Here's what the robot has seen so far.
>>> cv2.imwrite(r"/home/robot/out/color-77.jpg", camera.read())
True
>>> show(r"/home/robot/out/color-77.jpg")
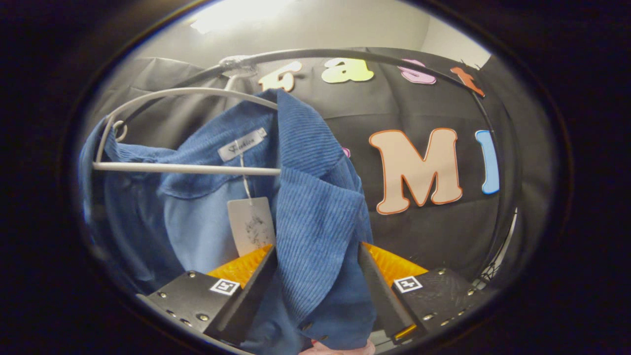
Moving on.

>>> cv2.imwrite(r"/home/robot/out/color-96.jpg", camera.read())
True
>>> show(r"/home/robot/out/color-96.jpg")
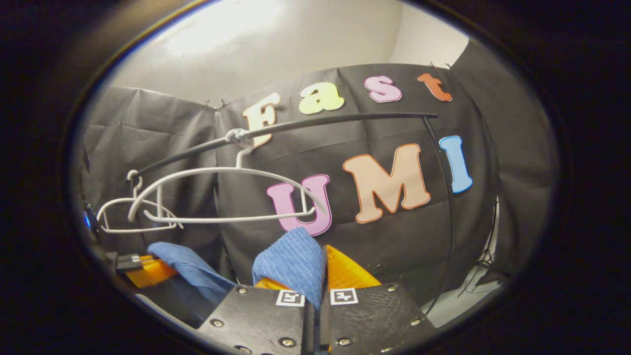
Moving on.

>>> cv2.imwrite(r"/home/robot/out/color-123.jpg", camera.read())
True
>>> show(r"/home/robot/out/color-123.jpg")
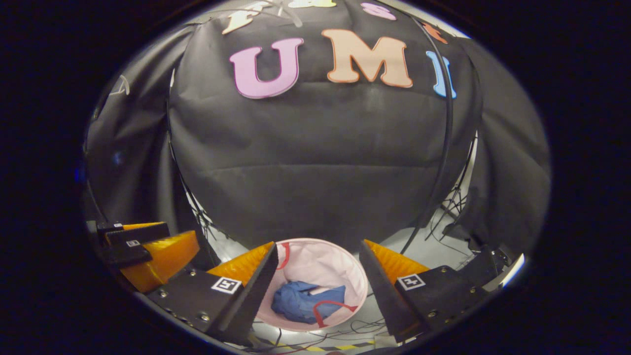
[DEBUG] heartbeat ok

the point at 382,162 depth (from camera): 22.5 inches
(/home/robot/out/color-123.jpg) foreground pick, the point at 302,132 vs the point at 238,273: the point at 238,273
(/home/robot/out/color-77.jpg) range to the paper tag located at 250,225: 5.1 inches
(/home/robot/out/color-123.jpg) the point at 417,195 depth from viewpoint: 26.4 inches
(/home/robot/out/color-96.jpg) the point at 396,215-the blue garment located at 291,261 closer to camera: the blue garment located at 291,261
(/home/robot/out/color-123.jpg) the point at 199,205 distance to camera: 26.8 inches
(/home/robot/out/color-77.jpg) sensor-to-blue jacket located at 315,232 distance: 4.6 inches
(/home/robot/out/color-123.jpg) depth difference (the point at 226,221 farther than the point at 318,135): 6.7 inches
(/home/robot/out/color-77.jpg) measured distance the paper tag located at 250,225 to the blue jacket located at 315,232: 2.4 inches
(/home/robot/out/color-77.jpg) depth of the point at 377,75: 19.7 inches
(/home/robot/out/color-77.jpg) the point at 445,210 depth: 15.9 inches
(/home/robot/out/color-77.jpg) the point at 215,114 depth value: 22.5 inches
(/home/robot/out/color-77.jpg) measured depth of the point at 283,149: 5.1 inches
